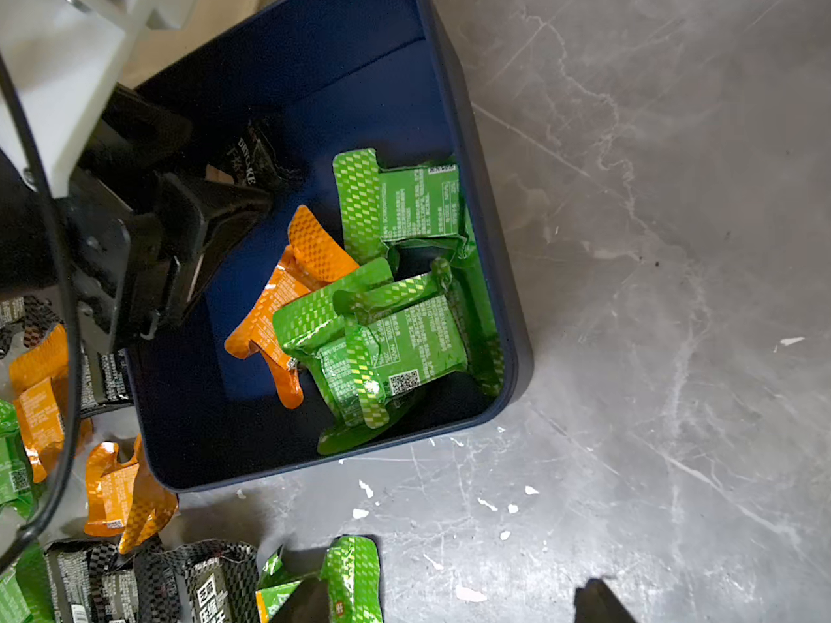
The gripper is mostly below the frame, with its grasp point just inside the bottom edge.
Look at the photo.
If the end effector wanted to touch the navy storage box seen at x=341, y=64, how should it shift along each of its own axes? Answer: 55 mm left, 110 mm up, 213 mm forward.
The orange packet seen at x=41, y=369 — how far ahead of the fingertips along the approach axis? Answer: 212 mm.
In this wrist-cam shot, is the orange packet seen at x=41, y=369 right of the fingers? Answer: No.
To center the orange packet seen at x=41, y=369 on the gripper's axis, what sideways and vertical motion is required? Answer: 288 mm left, 65 mm down.
